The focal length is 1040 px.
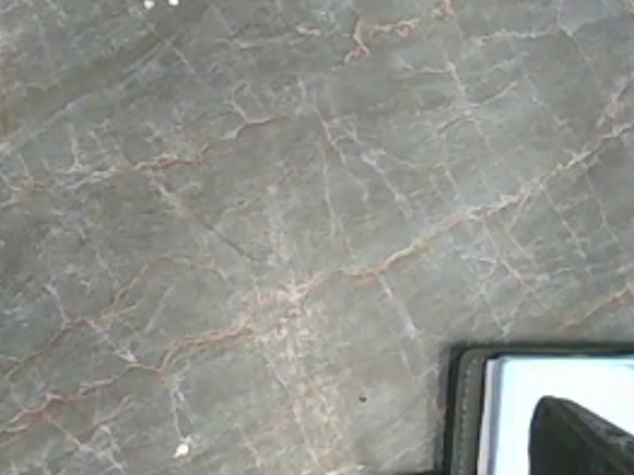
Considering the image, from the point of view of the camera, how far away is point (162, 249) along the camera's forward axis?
0.305 meters

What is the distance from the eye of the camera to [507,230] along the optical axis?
34.2 cm

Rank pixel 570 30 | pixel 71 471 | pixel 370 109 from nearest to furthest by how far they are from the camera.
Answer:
pixel 71 471, pixel 370 109, pixel 570 30

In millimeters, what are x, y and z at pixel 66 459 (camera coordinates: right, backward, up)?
(-74, -299, -65)

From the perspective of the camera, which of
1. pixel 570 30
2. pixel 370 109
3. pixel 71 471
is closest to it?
pixel 71 471

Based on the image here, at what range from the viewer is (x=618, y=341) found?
35.8cm

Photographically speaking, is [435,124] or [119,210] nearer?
[119,210]

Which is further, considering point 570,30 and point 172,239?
point 570,30

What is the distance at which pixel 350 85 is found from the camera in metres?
0.322

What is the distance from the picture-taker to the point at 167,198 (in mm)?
305

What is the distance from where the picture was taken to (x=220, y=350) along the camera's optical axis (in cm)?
31.3

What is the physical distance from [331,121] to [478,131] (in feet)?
0.162

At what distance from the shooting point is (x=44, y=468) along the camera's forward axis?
0.297 m

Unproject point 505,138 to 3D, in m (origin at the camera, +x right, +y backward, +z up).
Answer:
(0.059, -0.340, 0.031)

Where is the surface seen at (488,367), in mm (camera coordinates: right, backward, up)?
(54, -335, -42)

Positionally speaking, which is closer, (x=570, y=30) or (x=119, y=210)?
(x=119, y=210)

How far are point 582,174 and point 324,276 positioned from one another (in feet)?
0.309

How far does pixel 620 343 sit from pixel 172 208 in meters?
0.160

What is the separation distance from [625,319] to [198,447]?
151 mm

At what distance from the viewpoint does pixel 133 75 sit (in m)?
0.300

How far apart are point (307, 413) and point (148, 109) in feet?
0.343

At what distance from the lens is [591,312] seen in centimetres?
35.4

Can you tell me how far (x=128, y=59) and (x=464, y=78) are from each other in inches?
4.16
